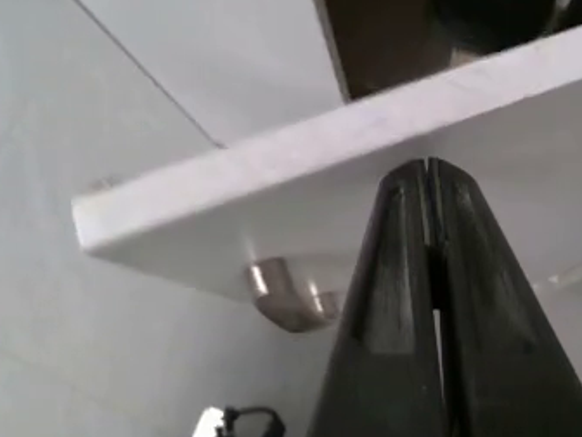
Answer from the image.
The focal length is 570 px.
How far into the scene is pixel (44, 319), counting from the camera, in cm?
115.3

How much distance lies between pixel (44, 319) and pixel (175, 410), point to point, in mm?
309

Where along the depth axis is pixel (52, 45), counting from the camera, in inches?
48.4

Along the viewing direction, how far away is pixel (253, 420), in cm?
101.8

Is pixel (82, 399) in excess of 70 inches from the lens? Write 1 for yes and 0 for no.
0

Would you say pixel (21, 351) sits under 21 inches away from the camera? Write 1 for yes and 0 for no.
0

